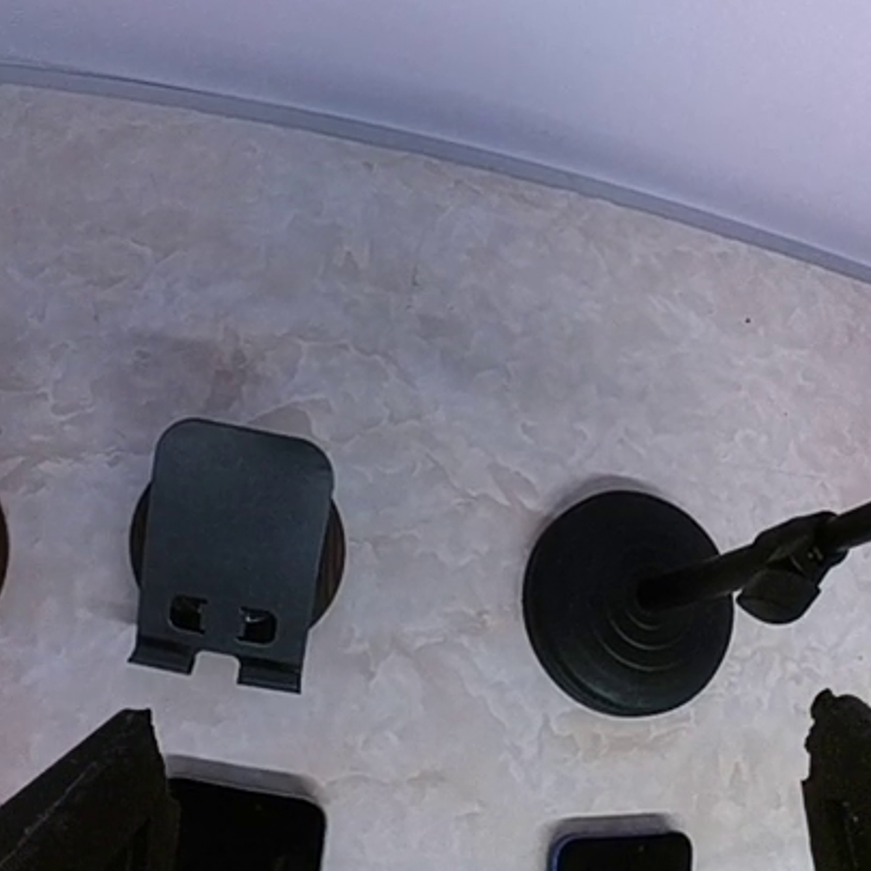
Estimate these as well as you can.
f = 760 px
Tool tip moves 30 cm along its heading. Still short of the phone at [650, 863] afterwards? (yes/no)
no

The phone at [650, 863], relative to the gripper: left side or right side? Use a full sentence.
From the hand's current position, the phone at [650, 863] is to the right.

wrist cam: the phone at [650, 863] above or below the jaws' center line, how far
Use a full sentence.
In the eye-in-hand camera, the up/down gap between the gripper's aim and the phone at [650, 863] is 24.0 cm down.

